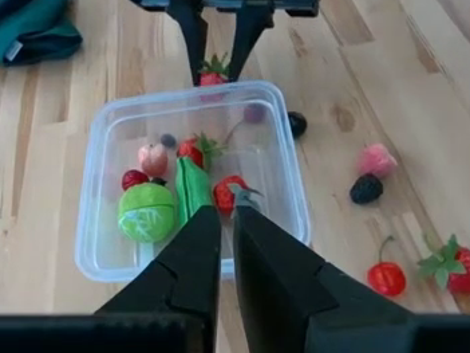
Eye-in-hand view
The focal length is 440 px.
Input: What side-to-side motion aligns the claw with the green pod at <192, 177>?
Output: 1.2 cm left.
Input: What side-to-side motion aligns the claw with the red toy strawberry at <450, 265>?
1) 17.8 cm right
2) 17.8 cm left
Output: 1) 17.8 cm right
Input: Robot, how far forward along the tool axis is the green pod at <192, 177> from your fingertips?
1) 26.5 cm
2) 38.9 cm
3) 12.3 cm
4) 18.1 cm
Output: 1) 26.5 cm
Input: In this picture, how far from the camera is the red toy strawberry at <450, 265>?
1) 22.3 cm
2) 31.6 cm
Output: 2) 31.6 cm
